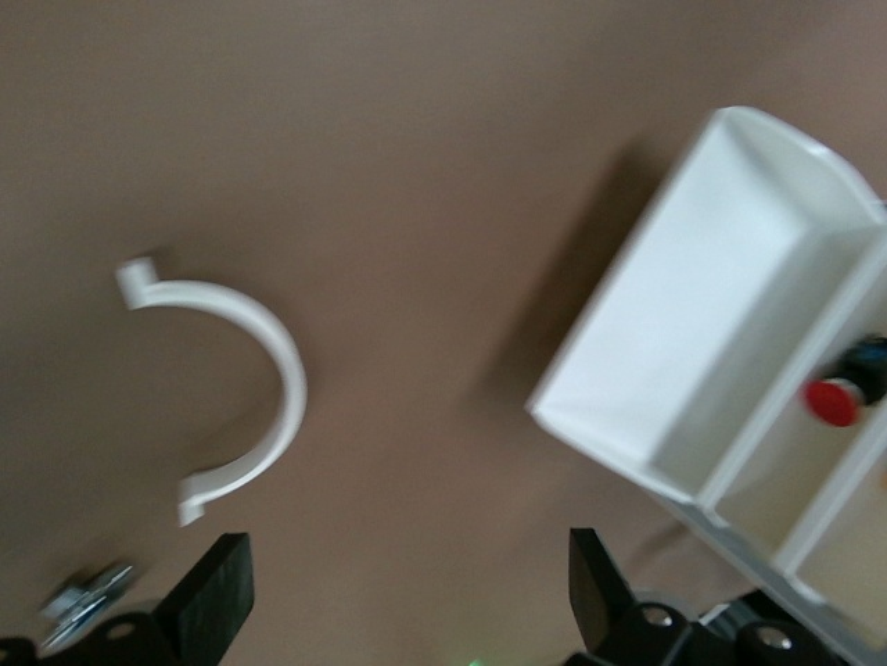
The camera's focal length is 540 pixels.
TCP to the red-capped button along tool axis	8.8 inches.
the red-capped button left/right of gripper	Right.
